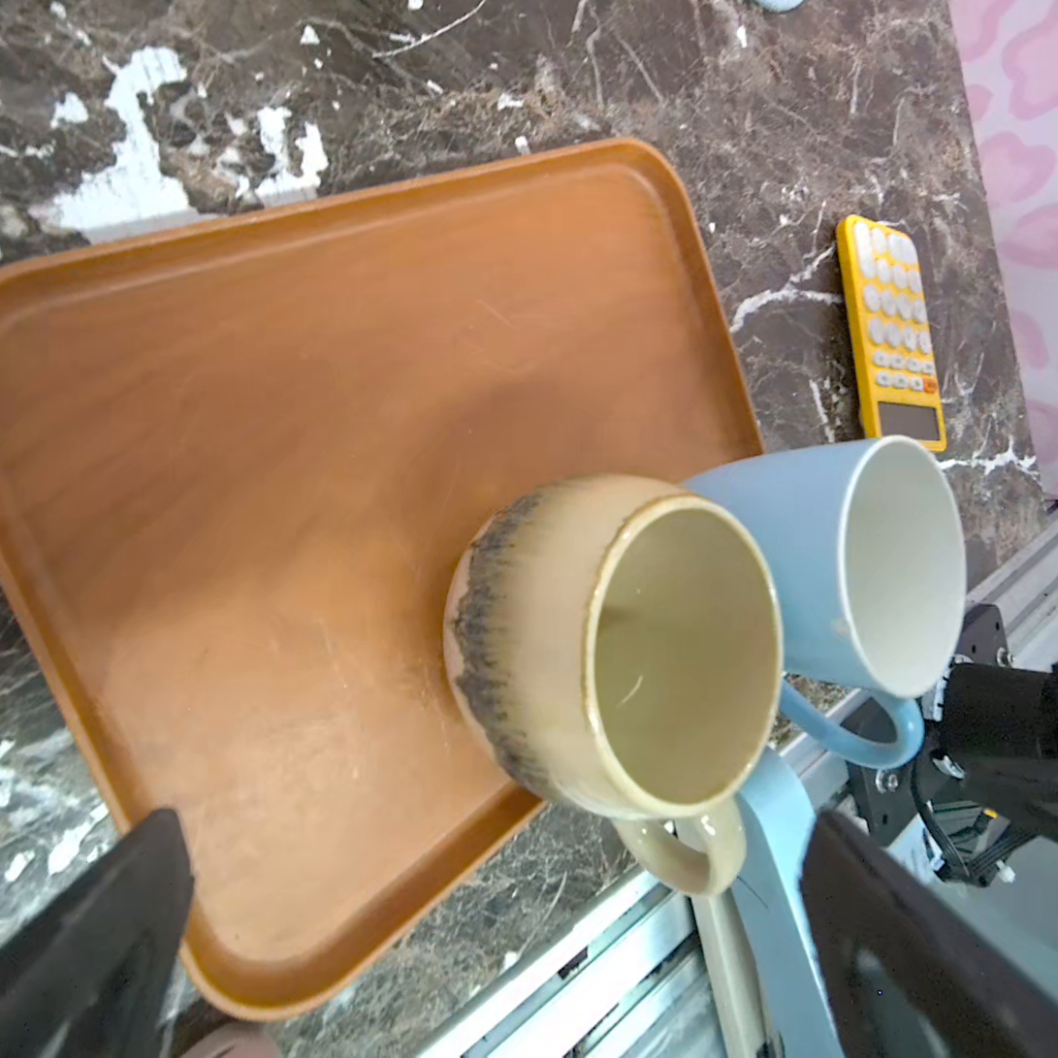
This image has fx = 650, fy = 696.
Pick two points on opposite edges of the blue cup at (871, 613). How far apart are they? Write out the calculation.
Actual span ≈ 10.6 cm
Opposite edges: (802, 449), (923, 734)
Span in pixels = √((923 - 802)² + (734 - 449)²) = 310 px
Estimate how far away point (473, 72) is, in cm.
27.6
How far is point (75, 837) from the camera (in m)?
0.183
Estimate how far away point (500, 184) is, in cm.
27.1
